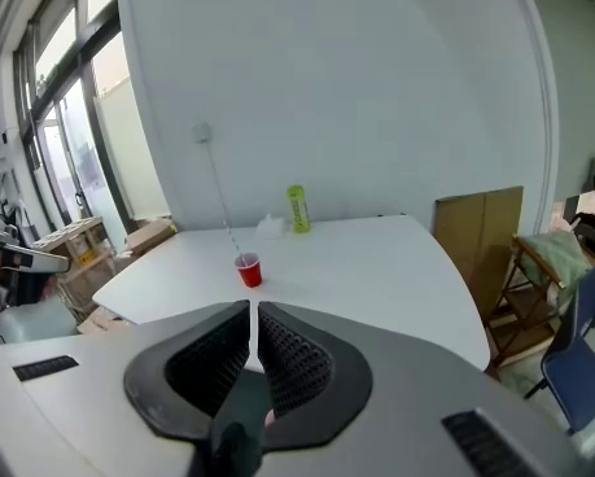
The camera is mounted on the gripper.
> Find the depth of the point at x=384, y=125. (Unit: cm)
~72.1 cm
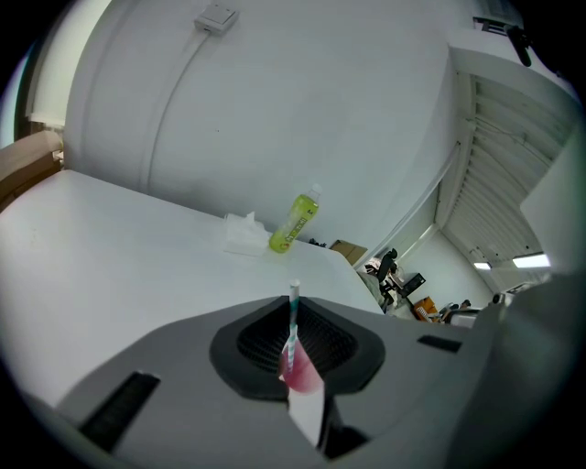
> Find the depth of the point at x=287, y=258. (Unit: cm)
~41.9 cm
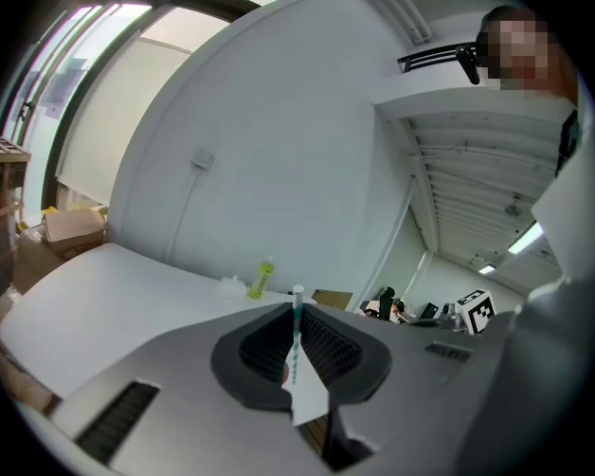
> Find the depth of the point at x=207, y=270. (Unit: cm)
~67.7 cm
